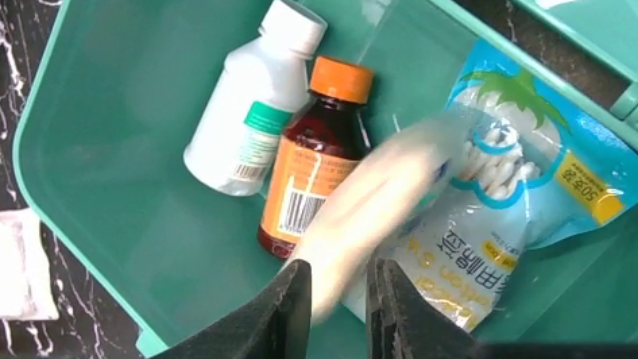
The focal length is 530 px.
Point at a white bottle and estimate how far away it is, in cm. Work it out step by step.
Position in the image: (262, 88)
Opposite edges: (213, 186), (303, 6)
Apparent span = sqrt((303 - 213)^2 + (186 - 6)^2) = 201 px
True span ≈ 10.0 cm
Depth = focal length * true span / apparent span = 530 * 10.0 / 201 = 26.4 cm
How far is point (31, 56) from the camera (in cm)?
38.6
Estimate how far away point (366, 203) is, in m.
0.183
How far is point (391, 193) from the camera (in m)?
0.182
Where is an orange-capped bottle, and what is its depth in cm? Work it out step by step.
Position in the image: (321, 149)
Opposite edges: (272, 254), (359, 66)
Apparent span = sqrt((359 - 272)^2 + (254 - 66)^2) = 207 px
True span ≈ 9.9 cm
Depth = focal length * true span / apparent span = 530 * 9.9 / 207 = 25.3 cm
